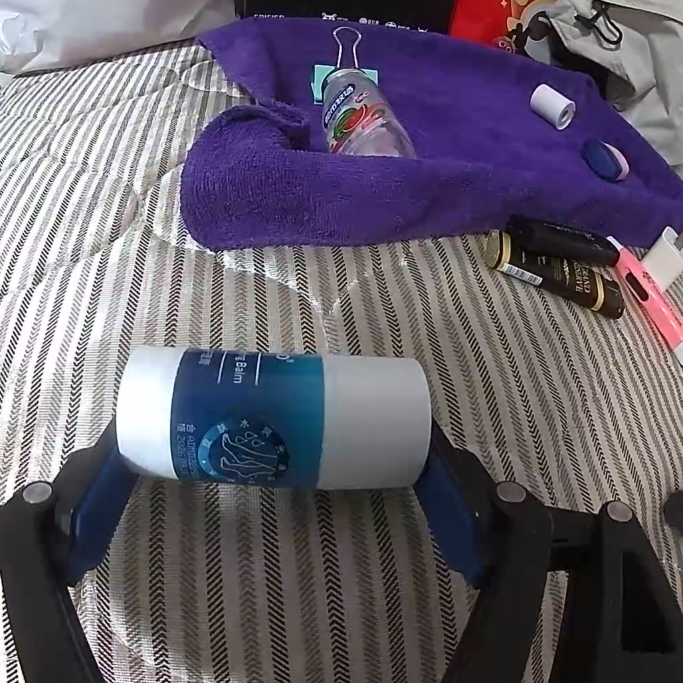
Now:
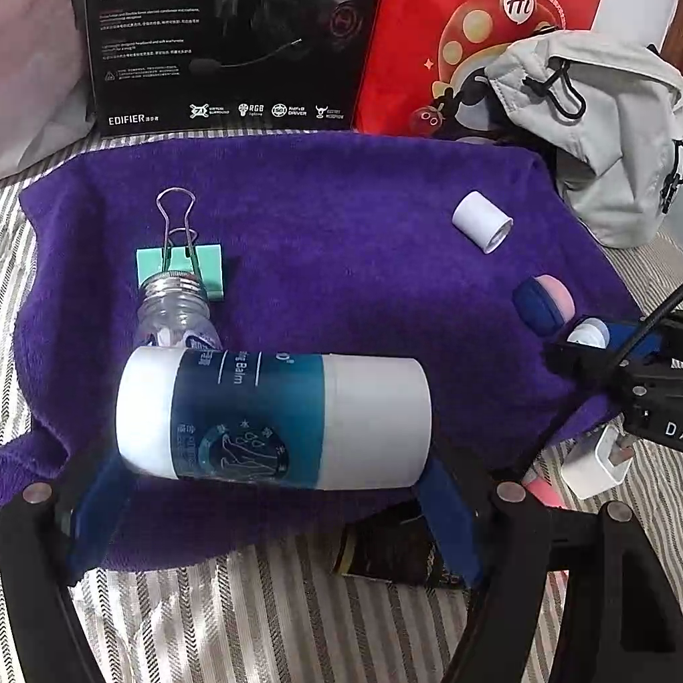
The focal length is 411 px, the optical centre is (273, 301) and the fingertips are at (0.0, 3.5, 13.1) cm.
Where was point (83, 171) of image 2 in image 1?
[258, 26]
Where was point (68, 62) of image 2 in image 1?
out of view
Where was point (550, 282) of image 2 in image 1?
[610, 146]
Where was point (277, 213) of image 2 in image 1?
[397, 84]
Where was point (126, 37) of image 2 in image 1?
out of view
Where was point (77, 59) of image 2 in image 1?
out of view
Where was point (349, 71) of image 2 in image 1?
[445, 5]
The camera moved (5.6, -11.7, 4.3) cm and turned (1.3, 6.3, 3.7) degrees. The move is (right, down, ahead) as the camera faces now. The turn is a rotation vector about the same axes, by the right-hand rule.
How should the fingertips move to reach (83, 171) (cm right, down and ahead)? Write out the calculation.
In image 1: (258, 26)
Lens distortion: too large to triangulate
Estimated depth ≈ 20.5 cm
Right of the camera ≈ -10.7 cm
Down from the camera ≈ -7.3 cm
Offset = (right, down, depth) − fingertips = (-10.7, -7.3, 20.5) − (0.0, 3.5, 13.1) = (-10.7, -10.8, 7.4) cm
If I closed now, would that point be between the fingertips? no
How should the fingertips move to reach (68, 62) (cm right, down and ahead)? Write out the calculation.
In image 1: out of view, so can't triangulate
Estimated depth ≈ 22.3 cm
Right of the camera ≈ -14.2 cm
Down from the camera ≈ -16.5 cm
Offset = (right, down, depth) − fingertips = (-14.2, -16.5, 22.3) − (0.0, 3.5, 13.1) = (-14.2, -20.0, 9.2) cm
If I closed now, would that point be between the fingertips? no
